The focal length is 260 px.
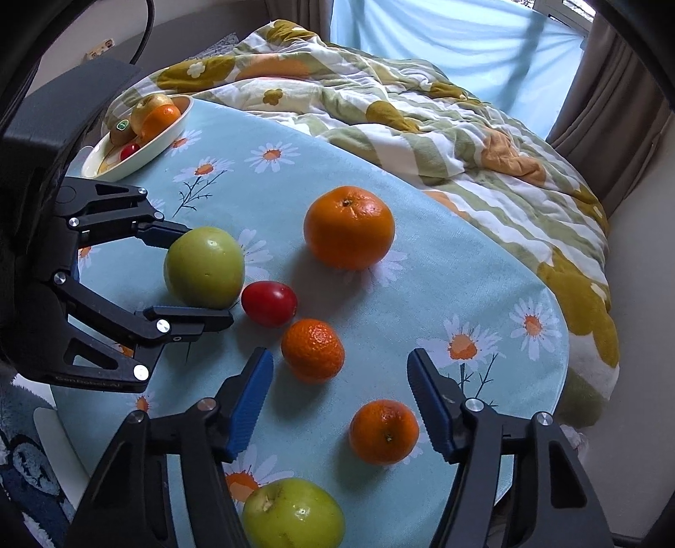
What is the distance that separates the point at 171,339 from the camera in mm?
110

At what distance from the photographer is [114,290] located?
0.546 feet

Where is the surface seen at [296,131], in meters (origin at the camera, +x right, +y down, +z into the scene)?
(-0.047, -0.181, 0.257)

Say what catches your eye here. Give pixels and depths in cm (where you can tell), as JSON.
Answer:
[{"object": "pale blue tablecloth", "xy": [320, 168], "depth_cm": 22.6}, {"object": "cream oval bowl", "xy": [166, 138], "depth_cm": 22.2}, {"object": "light blue curtain", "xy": [443, 38]}, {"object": "red tomato", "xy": [269, 303], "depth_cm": 14.2}, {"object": "rumpled quilt", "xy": [422, 121], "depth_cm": 61.9}]

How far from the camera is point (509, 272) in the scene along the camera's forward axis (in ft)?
0.609

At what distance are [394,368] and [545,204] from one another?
2.132 feet

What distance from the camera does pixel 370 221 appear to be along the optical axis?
0.478ft

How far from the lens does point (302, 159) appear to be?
0.232 metres

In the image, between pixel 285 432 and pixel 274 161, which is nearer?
pixel 285 432

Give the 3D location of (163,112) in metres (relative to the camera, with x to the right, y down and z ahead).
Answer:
(-0.214, -0.216, 0.209)

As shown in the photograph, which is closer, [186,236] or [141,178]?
[186,236]

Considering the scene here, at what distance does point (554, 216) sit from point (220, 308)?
2.378ft

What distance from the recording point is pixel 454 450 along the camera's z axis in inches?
2.37

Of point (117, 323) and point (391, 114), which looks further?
point (391, 114)

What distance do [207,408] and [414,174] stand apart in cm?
51.5

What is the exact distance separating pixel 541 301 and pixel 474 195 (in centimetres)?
39.1

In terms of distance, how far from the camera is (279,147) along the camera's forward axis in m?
0.241

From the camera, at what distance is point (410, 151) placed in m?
0.428
